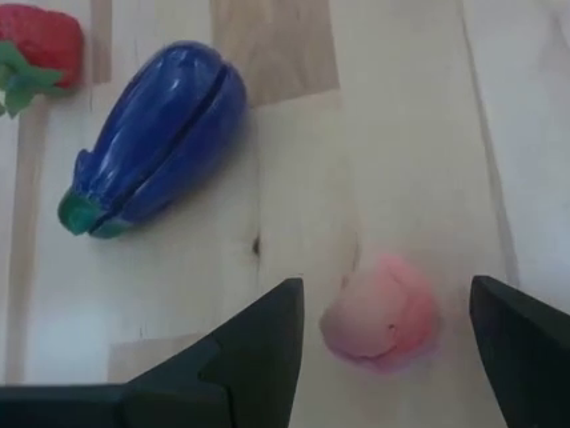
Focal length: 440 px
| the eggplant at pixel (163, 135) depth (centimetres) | 12.6 |
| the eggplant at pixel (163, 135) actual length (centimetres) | 6.9 |
